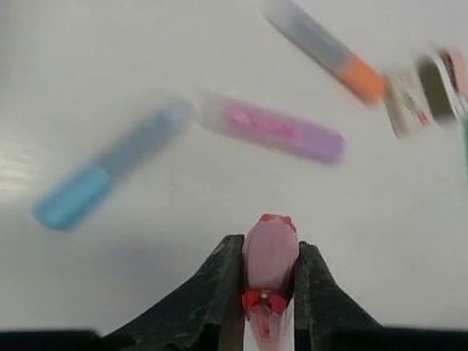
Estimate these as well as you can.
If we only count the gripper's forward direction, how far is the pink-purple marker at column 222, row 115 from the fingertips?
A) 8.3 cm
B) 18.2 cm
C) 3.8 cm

B

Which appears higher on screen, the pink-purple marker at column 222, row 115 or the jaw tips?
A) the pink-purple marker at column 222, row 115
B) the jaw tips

A

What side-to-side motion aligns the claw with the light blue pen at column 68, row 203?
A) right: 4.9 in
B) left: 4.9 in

B

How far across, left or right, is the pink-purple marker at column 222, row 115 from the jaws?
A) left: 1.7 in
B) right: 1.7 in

A

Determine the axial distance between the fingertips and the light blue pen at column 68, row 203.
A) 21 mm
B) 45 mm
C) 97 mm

C

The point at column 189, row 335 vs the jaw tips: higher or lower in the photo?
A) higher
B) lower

B

